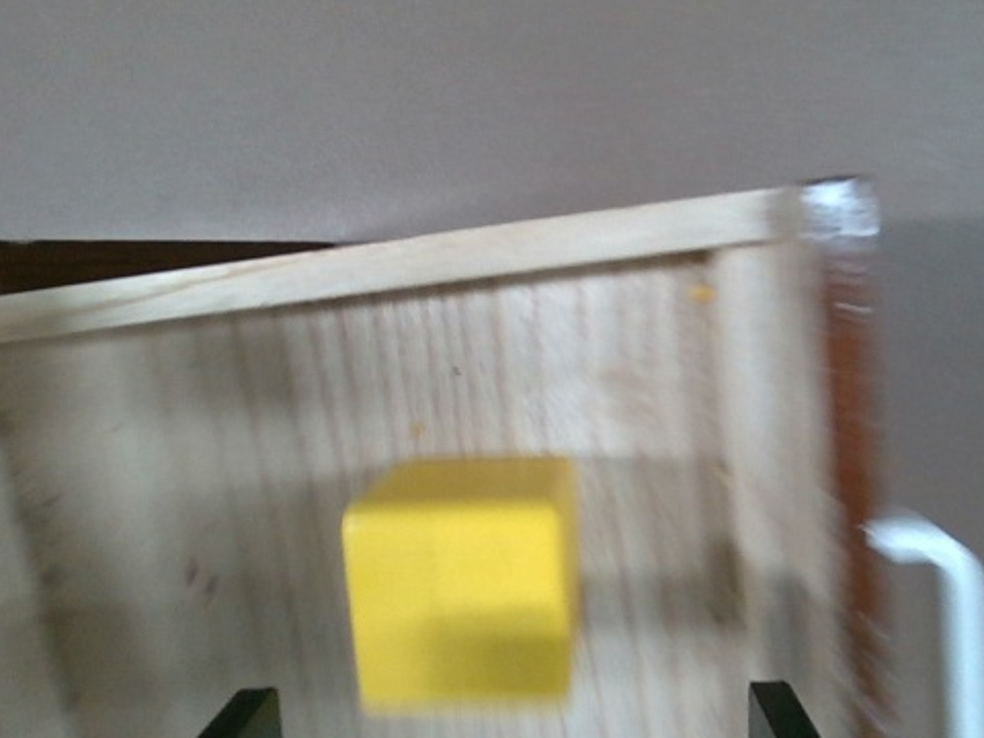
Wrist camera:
1. What left/right and up/down correction puts the yellow block at (464,581) dead ahead of the jaws?
Go 11 millimeters to the left and 23 millimeters up.
